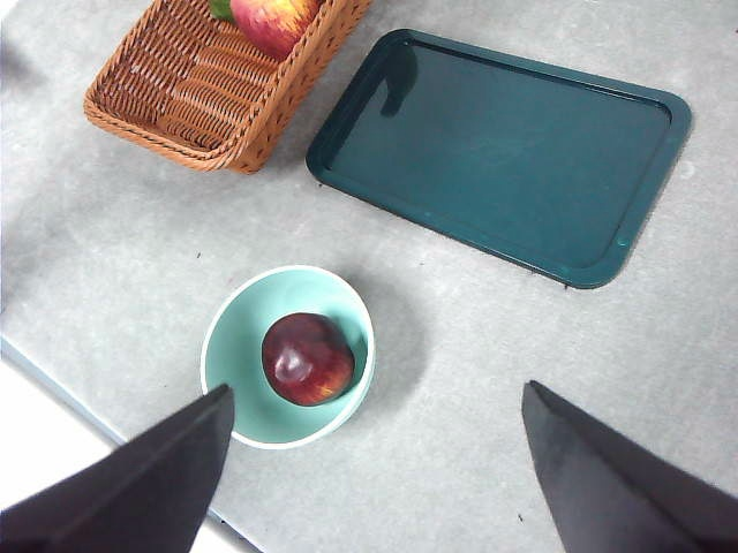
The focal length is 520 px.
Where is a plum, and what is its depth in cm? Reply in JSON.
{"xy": [308, 358], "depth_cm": 32.8}
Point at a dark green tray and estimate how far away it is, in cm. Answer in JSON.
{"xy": [502, 151], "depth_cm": 40.4}
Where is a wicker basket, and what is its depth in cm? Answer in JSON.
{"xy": [213, 86], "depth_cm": 50.6}
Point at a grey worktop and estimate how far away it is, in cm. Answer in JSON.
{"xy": [484, 381], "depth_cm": 34.9}
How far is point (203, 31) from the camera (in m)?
0.522
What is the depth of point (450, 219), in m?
0.394
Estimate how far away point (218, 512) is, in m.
0.367
